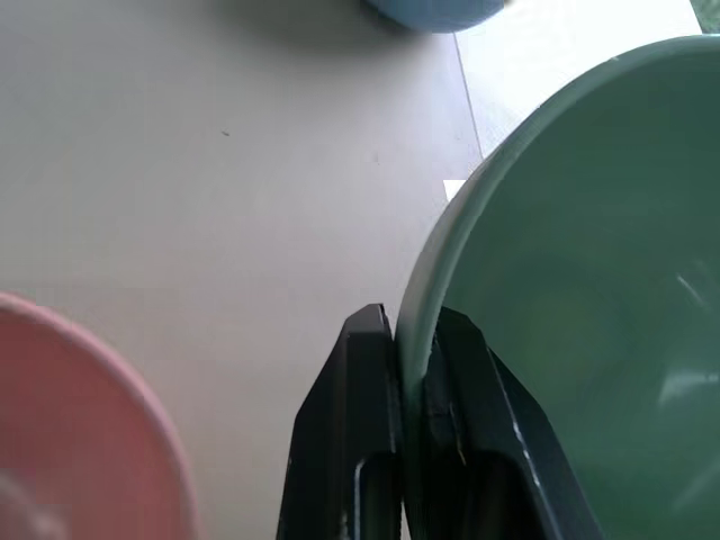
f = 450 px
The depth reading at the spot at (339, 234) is 22.0 cm.
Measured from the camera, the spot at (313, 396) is 6.4 cm away.
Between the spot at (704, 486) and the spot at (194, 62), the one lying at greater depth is the spot at (194, 62).
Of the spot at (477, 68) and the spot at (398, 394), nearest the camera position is the spot at (398, 394).
